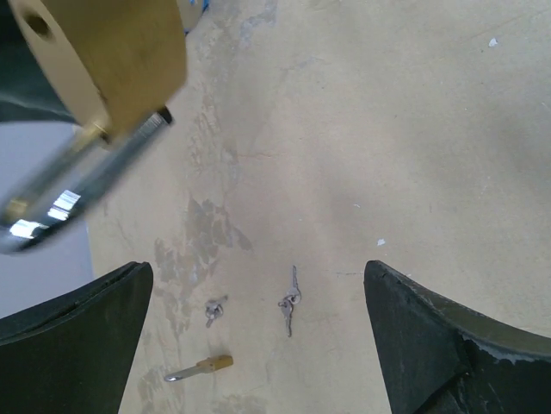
[request] The spot at column 224, row 357 nearer to the lens than the spot at column 478, row 102?
A) Yes
B) No
[reply] B) No
[request] Looking at this photo, what's the depth of the spot at column 519, row 66?
A) 5.4in
B) 9.9in
C) 3.0in
[reply] B) 9.9in
[request] Which would the camera see as farther away: the spot at column 477, row 260 or the spot at column 65, row 216?
A) the spot at column 65, row 216
B) the spot at column 477, row 260
[reply] B) the spot at column 477, row 260
[request] The spot at column 546, row 55 and the spot at column 147, row 158: which of them is farther from the lens?
A) the spot at column 147, row 158
B) the spot at column 546, row 55
[reply] A) the spot at column 147, row 158
[request] What's the length of the vector from the spot at column 546, row 55 to the spot at column 147, row 158?
A) 29.1in
B) 11.1in
C) 6.9in
D) 18.0in
[reply] D) 18.0in
